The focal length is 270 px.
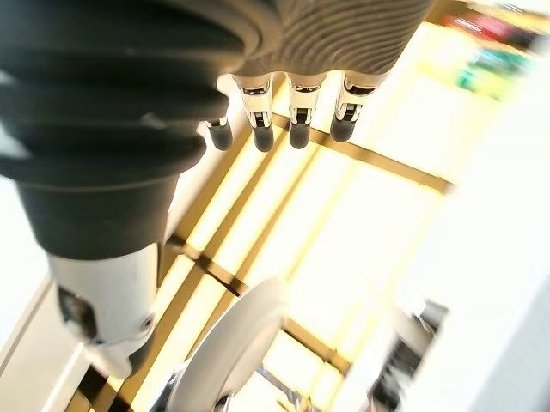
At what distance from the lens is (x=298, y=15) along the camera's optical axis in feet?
0.236

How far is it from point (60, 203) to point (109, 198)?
15 millimetres

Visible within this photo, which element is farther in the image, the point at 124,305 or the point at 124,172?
the point at 124,305

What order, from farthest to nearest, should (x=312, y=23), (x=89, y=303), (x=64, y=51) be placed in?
1. (x=89, y=303)
2. (x=312, y=23)
3. (x=64, y=51)

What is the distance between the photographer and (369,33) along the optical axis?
8.0 centimetres

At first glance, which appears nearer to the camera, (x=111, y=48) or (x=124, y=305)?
(x=111, y=48)

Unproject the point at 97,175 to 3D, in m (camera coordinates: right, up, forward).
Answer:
(-0.037, 0.010, 0.062)

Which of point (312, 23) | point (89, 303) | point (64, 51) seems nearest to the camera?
point (64, 51)

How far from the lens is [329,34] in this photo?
0.255 feet

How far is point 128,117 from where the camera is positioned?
0.058 meters

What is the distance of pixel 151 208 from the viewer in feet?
0.267

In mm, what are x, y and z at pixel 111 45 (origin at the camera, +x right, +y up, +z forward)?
(-28, 32, 50)

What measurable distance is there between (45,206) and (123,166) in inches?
1.72

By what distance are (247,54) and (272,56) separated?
2.0cm

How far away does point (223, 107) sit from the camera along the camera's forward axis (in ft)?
0.255

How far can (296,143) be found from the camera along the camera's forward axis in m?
0.199

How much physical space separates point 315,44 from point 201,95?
0.132 feet

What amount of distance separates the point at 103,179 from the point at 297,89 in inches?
4.05

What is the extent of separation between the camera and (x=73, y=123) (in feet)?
0.183

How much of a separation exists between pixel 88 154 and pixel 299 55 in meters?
0.069

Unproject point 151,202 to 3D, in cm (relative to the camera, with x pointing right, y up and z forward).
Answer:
(-3.2, 0.5, 7.9)

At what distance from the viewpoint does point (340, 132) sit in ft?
0.597
